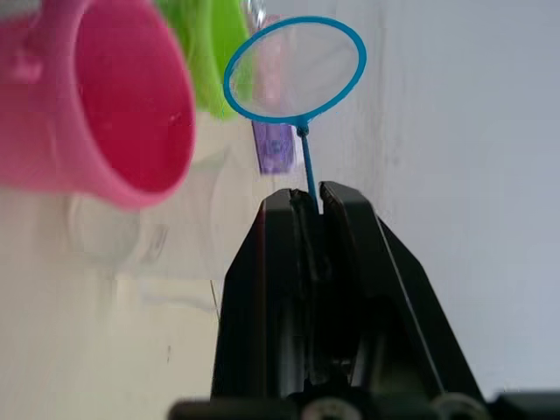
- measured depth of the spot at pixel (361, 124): 73.4 cm
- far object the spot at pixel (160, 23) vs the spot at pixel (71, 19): the spot at pixel (160, 23)
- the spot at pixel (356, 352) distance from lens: 6.3 cm
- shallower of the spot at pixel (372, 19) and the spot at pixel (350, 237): the spot at pixel (350, 237)
